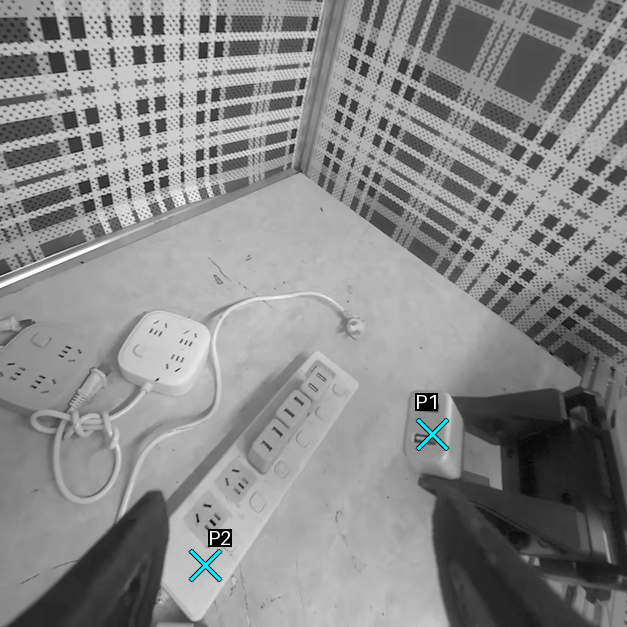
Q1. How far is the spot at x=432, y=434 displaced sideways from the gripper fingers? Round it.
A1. The left-right offset of the spot at x=432, y=434 with respect to the end effector is 0.08 metres right.

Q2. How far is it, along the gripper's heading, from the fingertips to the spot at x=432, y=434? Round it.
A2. The forward offset of the spot at x=432, y=434 from the gripper's fingertips along the gripper's pointing direction is 0.09 metres.

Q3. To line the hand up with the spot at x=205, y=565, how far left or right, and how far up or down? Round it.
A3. In the wrist camera view, aligning the jaws with the spot at x=205, y=565 takes a move of 0.09 metres left and 0.26 metres down.

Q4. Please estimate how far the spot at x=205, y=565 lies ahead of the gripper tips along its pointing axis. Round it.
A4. The forward offset of the spot at x=205, y=565 from the gripper's fingertips along the gripper's pointing direction is 0.14 metres.

